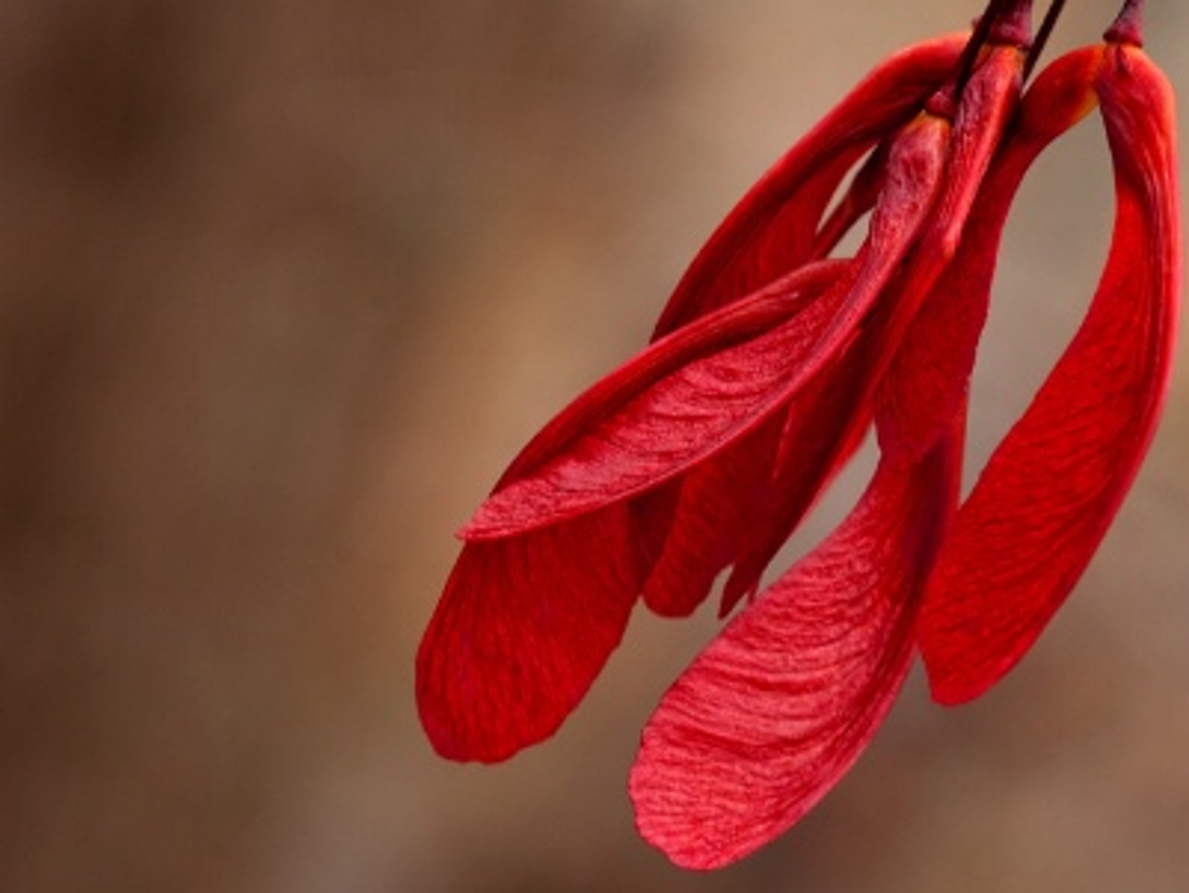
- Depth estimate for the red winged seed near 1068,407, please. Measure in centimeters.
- 8.7 cm.
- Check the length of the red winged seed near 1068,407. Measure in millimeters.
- 20 mm.
